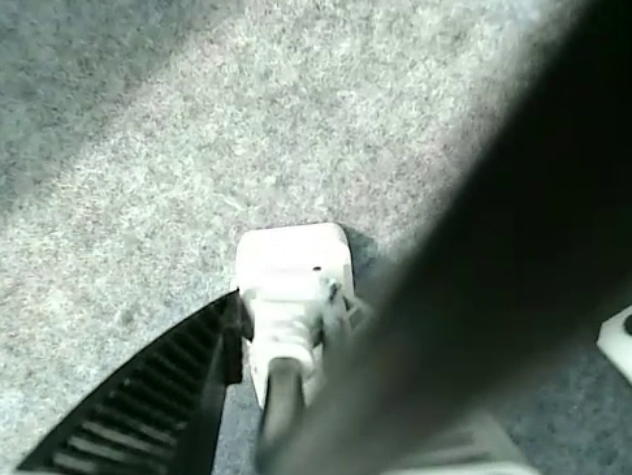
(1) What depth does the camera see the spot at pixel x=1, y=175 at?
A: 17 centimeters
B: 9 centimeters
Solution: A
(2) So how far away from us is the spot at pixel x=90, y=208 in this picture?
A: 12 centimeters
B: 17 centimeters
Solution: B
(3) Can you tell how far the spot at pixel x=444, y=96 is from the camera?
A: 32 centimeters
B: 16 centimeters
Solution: B
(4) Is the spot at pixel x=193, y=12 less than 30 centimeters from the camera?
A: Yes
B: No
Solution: A
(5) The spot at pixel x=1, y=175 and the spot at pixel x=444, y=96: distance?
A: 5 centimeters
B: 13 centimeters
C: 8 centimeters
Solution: B
